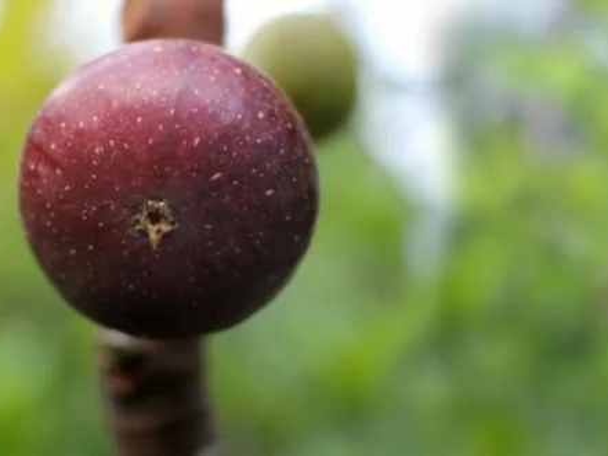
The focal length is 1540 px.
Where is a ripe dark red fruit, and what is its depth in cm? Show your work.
Location: (169, 188)
Edge pixels: (67, 78), (268, 299)
Apparent size = √((268 − 67)² + (299 − 78)²) = 299 px
Real size ≈ 3.5 cm
Depth = focal length × real size ÷ apparent size = 1540 × 3.5 ÷ 299 = 18.0 cm
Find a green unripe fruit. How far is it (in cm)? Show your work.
Location: (308, 67)
Edge pixels: (275, 20), (346, 122)
Apparent size = √((346 − 275)² + (122 − 20)²) = 124 px
Real size ≈ 2.2 cm
Depth = focal length × real size ÷ apparent size = 1540 × 2.2 ÷ 124 = 27.3 cm
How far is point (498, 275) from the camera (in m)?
0.32
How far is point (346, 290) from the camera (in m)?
0.35
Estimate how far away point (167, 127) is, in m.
0.18
